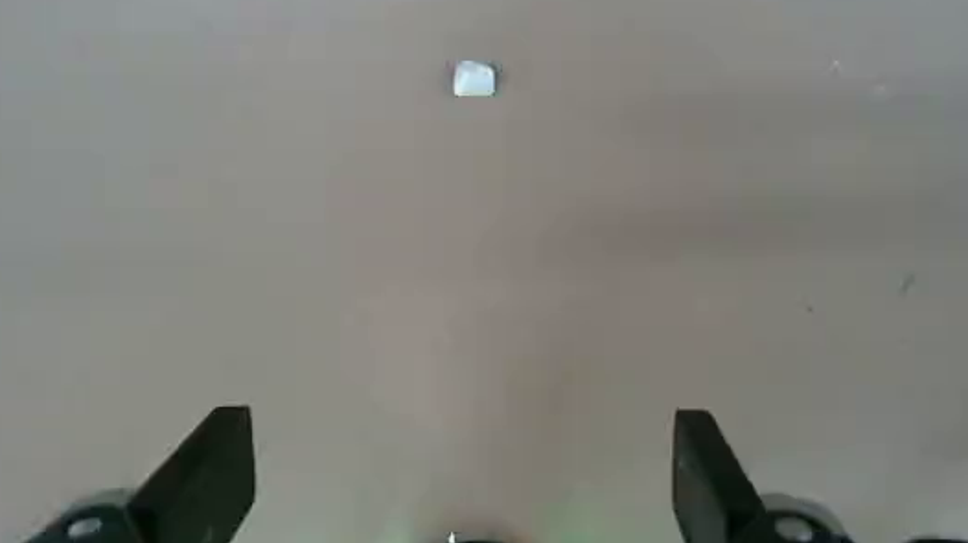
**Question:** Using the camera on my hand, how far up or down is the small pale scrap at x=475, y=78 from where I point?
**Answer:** Roughly 8.5 centimeters up.

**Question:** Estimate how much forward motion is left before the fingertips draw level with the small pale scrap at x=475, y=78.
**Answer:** About 42.0 centimeters, forward only.

